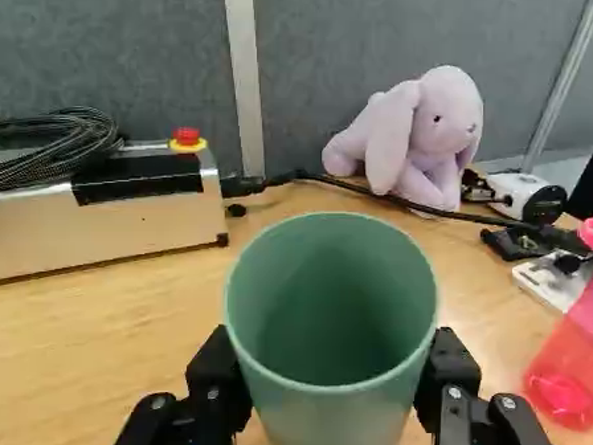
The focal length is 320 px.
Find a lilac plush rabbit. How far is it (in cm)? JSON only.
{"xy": [441, 129], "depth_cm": 43.4}
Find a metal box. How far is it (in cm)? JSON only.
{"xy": [46, 236], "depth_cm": 31.7}
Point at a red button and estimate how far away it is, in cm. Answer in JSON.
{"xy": [185, 138], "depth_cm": 38.8}
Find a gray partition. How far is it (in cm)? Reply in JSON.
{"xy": [73, 24], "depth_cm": 37.8}
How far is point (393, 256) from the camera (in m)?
0.13
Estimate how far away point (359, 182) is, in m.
0.61
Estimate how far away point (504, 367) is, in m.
0.30
